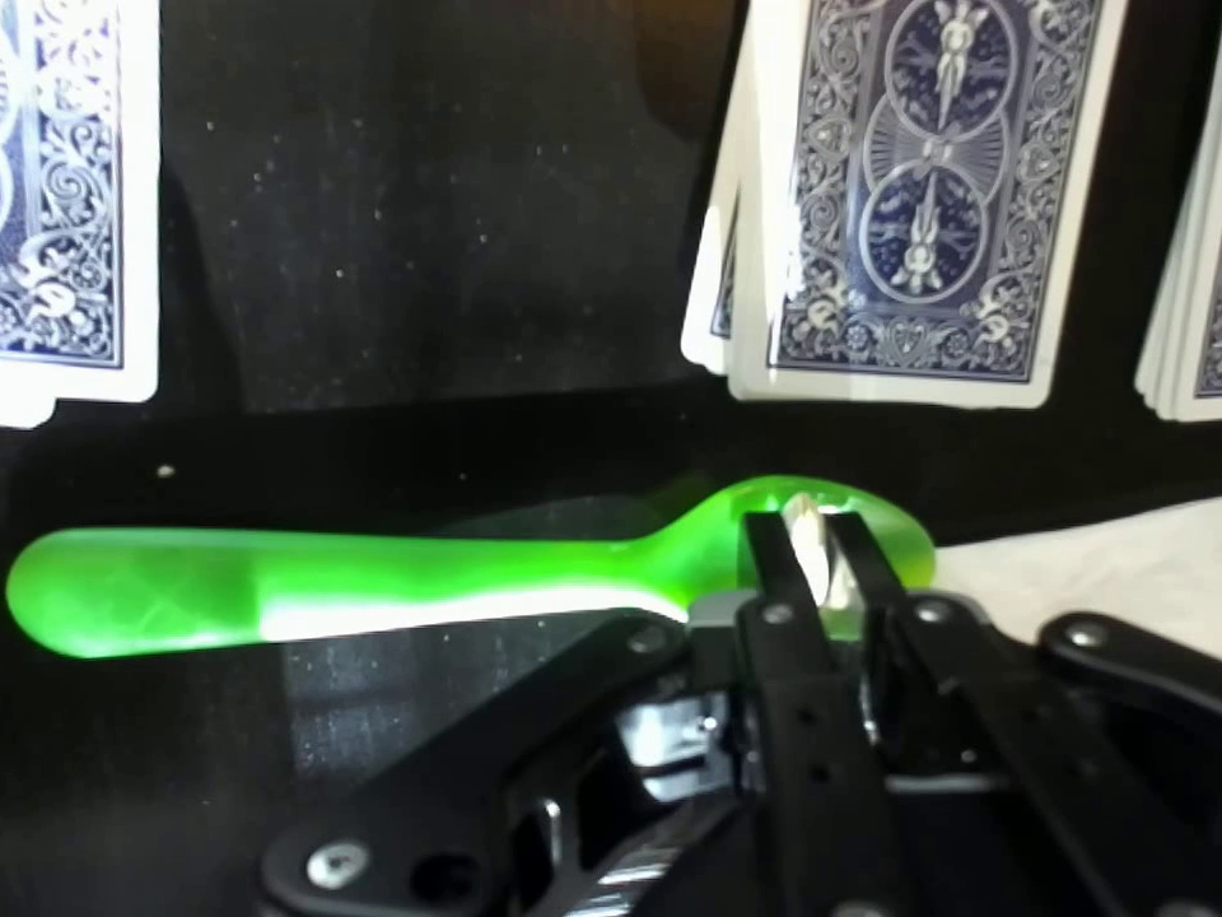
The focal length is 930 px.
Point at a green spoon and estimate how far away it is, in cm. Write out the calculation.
Pixel: (456, 571)
Endpoints: (7, 577), (935, 555)
Size in the image = √((935 − 7)² + (577 − 555)²) = 928 px
Real size ≈ 16.0 cm
Depth = focal length × real size ÷ size in the image = 930 × 16.0 ÷ 928 = 16.0 cm
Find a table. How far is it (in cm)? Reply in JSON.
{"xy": [392, 256], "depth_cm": 15.3}
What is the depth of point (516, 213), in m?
0.156
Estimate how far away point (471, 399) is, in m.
0.163
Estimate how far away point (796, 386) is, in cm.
16.8
